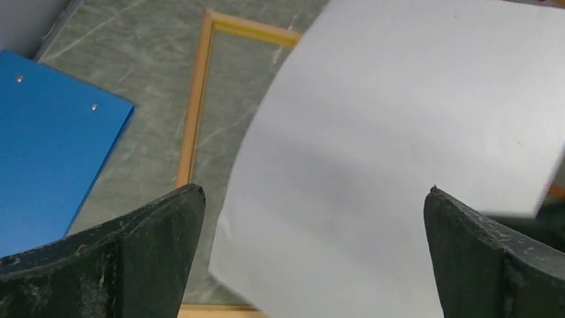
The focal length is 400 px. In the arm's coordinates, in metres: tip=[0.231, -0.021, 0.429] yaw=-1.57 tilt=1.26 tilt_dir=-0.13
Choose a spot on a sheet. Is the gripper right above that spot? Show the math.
Sheet: pixel (434, 85)
Where the gripper would land: (198, 258)
Error right in the image ≈ 0.151 m
Error up in the image ≈ 0.132 m
Image right, in the arm's axes = (cos(yaw), sin(yaw)) = (cos(-1.57), sin(-1.57)) = (0.001, -1.000)
Image up, in the arm's axes = (-sin(yaw), cos(yaw)) = (1.000, 0.001)
Move = error right · image right + error up · image up = 0.151 · (0.001, -1.000) + 0.132 · (1.000, 0.001) = (0.132, -0.151) m
Goal = tip + move = (0.231, -0.021) + (0.132, -0.151) = (0.363, -0.172) m
Distance to move = √(0.132² + (-0.151)²) = 0.201 m
Lined up (within 0.02 m)? 0.201 ≥ 0.02, so no
